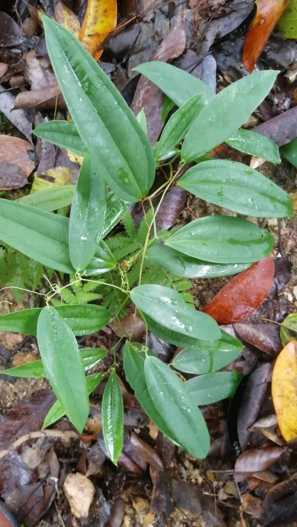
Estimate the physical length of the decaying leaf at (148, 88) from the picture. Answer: A ruler laid along the decaying leaf at (148, 88) would read about 10.9 cm.
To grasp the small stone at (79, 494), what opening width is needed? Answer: From the image, the width of the small stone at (79, 494) is estimated at 2.3 cm.
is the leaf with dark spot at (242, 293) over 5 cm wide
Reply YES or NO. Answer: NO
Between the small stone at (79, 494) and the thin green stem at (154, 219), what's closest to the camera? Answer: Measured from the camera, the closer of the small stone at (79, 494) and the thin green stem at (154, 219) is the thin green stem.
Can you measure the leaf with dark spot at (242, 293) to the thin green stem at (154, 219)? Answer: Between the leaf with dark spot at (242, 293) and the thin green stem at (154, 219), the distance is 10.6 cm.
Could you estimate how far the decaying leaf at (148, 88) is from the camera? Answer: The distance from the camera to the decaying leaf at (148, 88) comes out to 31.3 cm.
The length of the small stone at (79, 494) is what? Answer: Measured along its longest side, the small stone at (79, 494) is about 3.7 cm.
